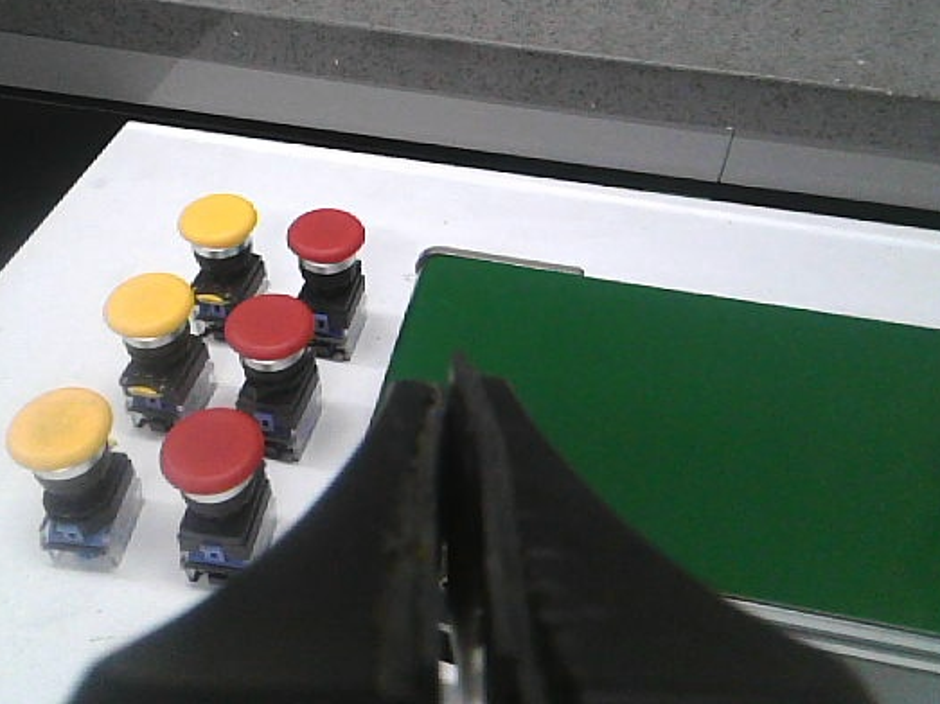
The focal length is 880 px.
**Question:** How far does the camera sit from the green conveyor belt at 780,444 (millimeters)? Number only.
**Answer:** 351

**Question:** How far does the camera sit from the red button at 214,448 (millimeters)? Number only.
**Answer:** 338

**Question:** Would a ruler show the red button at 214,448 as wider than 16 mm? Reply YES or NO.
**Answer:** YES.

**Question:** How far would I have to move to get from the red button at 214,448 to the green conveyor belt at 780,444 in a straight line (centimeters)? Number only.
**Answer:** 22.1

